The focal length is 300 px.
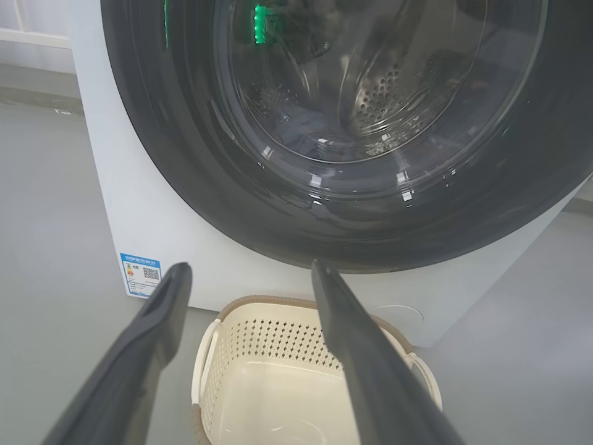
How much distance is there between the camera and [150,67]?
0.847 feet

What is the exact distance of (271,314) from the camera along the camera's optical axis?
1.499ft

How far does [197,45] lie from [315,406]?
0.514m

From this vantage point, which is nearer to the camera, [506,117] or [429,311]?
[506,117]

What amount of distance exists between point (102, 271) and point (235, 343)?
0.322 meters

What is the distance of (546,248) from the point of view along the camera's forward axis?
0.961 metres

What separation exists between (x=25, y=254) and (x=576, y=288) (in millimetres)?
1306

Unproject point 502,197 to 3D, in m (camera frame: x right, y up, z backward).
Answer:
(0.205, 0.025, -0.321)

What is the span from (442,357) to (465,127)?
445 mm

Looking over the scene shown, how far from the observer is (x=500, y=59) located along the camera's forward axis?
0.274m

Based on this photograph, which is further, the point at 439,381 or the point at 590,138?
the point at 439,381

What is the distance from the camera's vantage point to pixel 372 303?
1.642 feet

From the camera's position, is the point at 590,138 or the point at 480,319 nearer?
the point at 590,138

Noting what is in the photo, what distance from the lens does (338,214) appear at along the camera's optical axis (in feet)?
1.172

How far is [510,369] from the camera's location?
59.5 centimetres

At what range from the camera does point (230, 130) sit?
0.318 m

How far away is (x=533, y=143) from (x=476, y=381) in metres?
0.453

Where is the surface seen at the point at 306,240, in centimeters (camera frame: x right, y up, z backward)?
(1.2, -2.1, -36.8)

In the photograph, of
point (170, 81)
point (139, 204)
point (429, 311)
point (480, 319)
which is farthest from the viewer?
point (480, 319)

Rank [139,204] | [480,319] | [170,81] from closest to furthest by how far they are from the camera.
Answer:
[170,81] → [139,204] → [480,319]

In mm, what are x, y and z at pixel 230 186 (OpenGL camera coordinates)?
(-73, 40, -333)

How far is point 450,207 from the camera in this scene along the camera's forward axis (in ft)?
1.118

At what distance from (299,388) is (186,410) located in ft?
0.585
